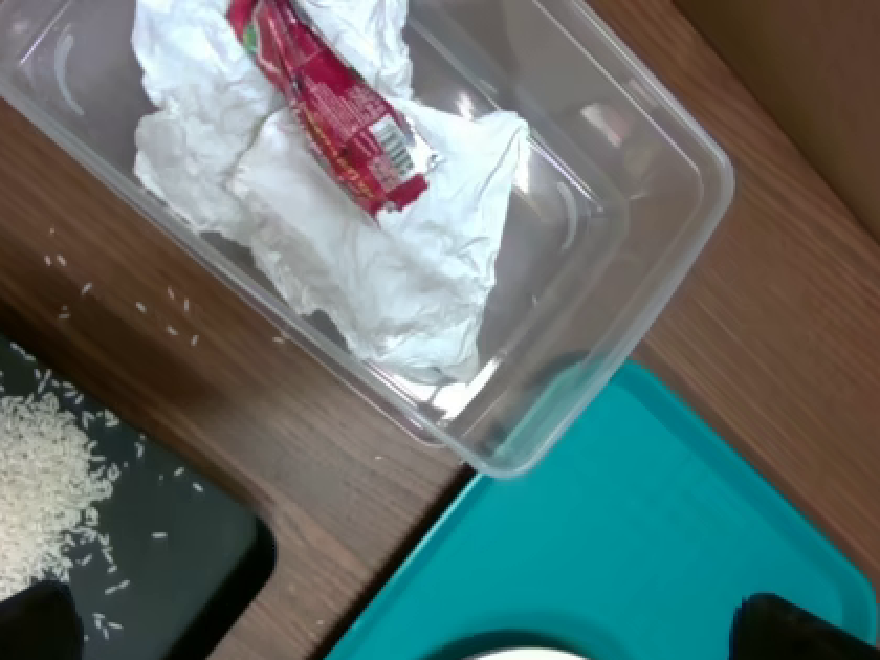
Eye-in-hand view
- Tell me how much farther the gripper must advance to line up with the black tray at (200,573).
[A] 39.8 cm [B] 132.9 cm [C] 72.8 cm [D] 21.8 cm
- [D] 21.8 cm
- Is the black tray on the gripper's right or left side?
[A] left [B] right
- [A] left
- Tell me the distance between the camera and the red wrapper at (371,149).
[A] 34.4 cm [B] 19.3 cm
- [A] 34.4 cm
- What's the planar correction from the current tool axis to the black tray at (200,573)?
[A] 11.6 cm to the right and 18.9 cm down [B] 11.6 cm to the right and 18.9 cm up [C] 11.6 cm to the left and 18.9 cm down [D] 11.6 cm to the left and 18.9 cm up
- [C] 11.6 cm to the left and 18.9 cm down
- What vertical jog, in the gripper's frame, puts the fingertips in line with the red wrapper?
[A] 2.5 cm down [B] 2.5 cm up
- [B] 2.5 cm up
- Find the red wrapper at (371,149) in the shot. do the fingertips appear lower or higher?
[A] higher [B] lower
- [B] lower
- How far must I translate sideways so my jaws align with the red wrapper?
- 1.9 cm to the left
